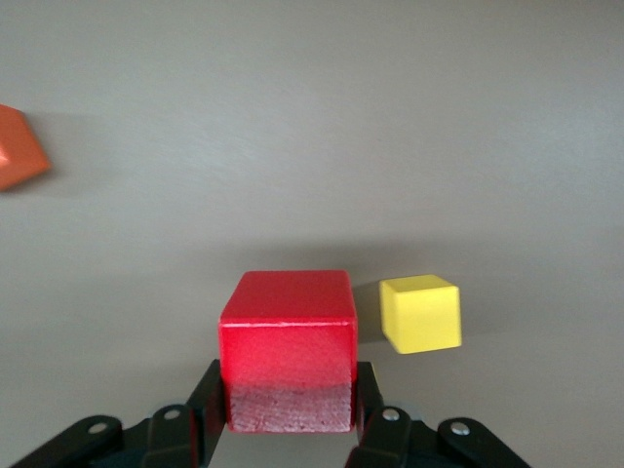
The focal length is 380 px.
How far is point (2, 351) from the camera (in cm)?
31.3
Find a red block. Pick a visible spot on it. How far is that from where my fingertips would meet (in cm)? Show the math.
Where the fingertips would meet: pixel (291, 381), depth ≈ 16.4 cm
Red block: pixel (289, 322), depth ≈ 13.2 cm
Ahead = object depth - fingertip depth = 13.2 - 16.4 = -3.2 cm
Right of the fingertips ≈ 0.1 cm
Down from the fingertips ≈ -3.3 cm
Total distance = sqrt(ahead^2 + right^2 + down^2) = sqrt((-3.2)^2 + 0.1^2 + (-3.3)^2) = 4.6 cm
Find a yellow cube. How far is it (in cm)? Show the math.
Position in the image: (421, 319)
Edges: (418, 276), (423, 350)
Span in the image = sqrt((423 - 418)^2 + (350 - 276)^2) = 74 px
Real span ≈ 6.1 cm
Depth = focal length * real span / span in the image = 380 * 6.1 / 74 = 31.3 cm
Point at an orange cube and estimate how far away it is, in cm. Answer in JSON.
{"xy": [22, 156], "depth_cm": 26.7}
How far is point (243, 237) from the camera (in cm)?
32.0
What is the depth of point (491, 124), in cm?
32.7
